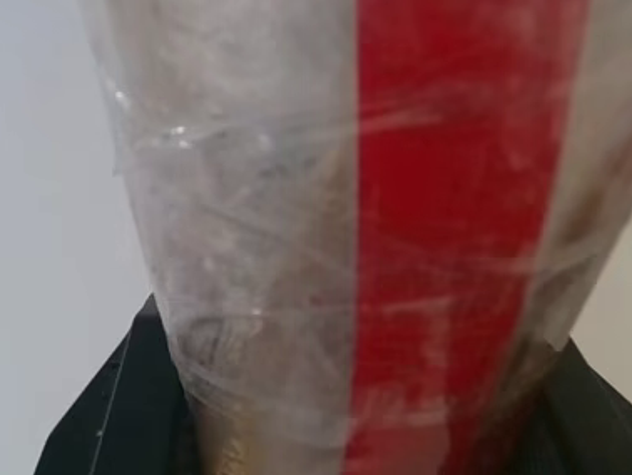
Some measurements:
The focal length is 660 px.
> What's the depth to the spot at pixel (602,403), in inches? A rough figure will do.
3 in
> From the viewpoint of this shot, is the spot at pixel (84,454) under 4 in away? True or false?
true
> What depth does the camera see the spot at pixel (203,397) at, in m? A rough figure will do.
0.07 m
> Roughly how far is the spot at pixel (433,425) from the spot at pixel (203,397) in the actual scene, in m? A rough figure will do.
0.02 m
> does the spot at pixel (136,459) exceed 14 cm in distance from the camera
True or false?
false
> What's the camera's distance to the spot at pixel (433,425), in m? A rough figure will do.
0.06 m
